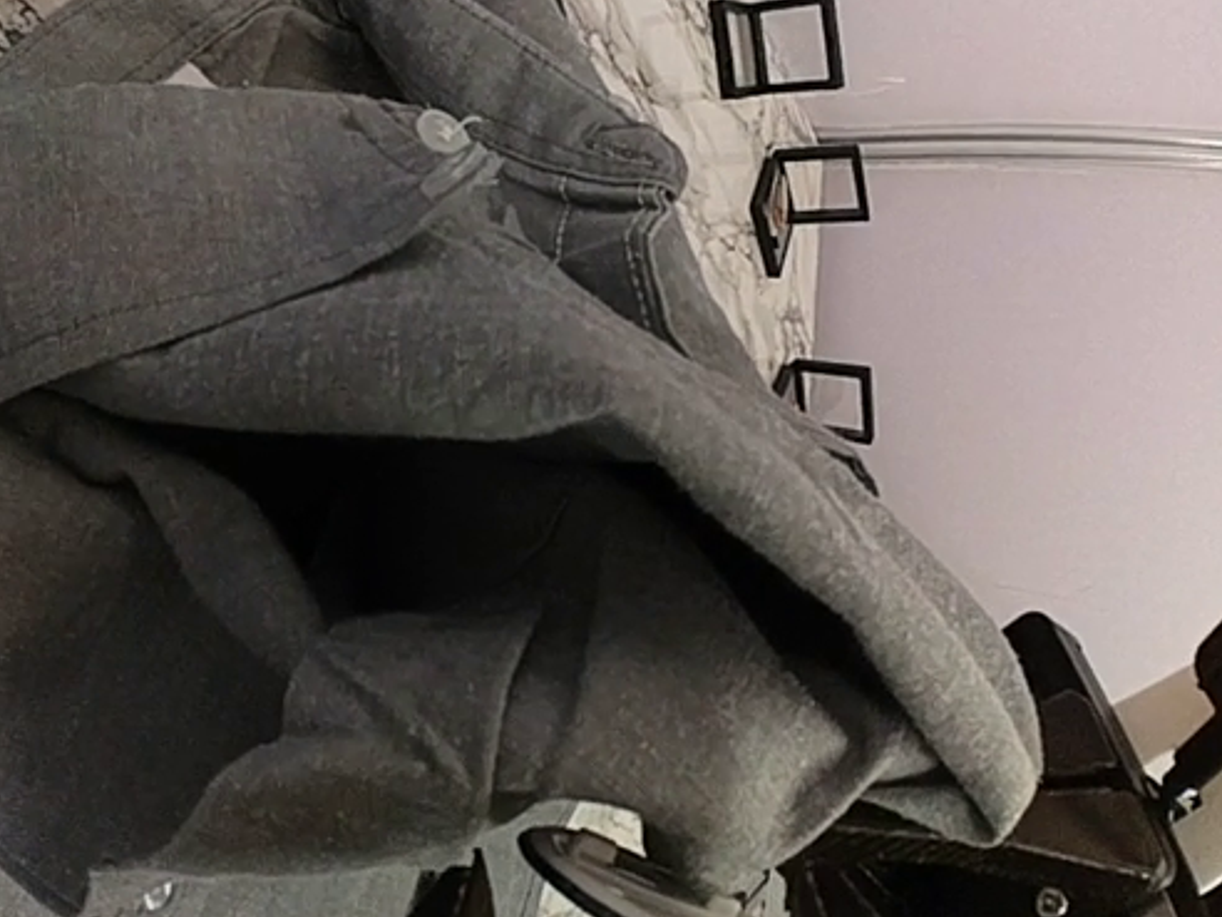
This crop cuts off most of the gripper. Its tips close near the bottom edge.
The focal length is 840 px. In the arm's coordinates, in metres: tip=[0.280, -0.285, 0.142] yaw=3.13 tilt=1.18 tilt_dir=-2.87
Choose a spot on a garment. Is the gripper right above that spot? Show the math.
Garment: pixel (209, 525)
Where the gripper would land: (106, 704)
Gap right in the image ~ 0.014 m
Gap up in the image ~ 0.037 m
Image right, in the arm's axes = (cos(yaw), sin(yaw)) = (cos(3.13), sin(3.13)) = (-1.000, 0.012)
Image up, in the arm's axes = (-sin(yaw), cos(yaw)) = (-0.012, -1.000)
Move = gap right * image right + gap up * image up = 0.014 * (-1.000, 0.012) + 0.037 * (-0.012, -1.000) = (-0.014, -0.037) m
New position = tip + move = (0.280, -0.285) + (-0.014, -0.037) = (0.266, -0.322) m
Length of the move = sqrt((-0.014)**2 + (-0.037)**2) = 0.040 m
Lined up (within 0.02 m)? 0.040 >= 0.02, so no
